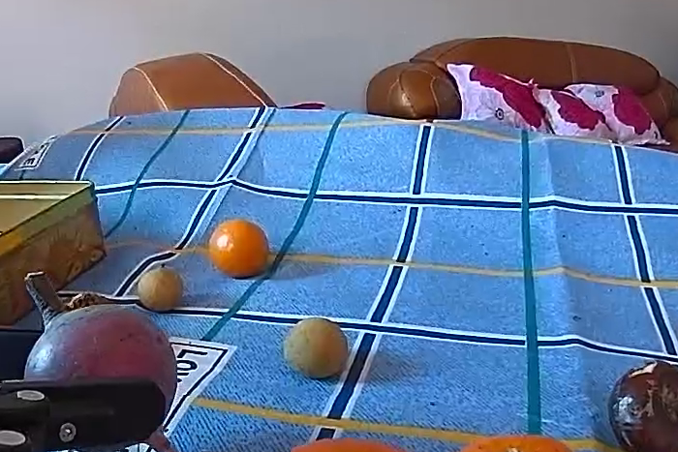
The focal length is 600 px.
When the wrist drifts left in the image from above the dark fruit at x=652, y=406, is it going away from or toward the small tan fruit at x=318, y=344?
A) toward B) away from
A)

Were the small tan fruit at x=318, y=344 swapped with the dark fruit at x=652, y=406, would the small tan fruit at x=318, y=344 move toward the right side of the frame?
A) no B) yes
B)

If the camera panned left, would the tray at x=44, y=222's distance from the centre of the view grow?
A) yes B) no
B)

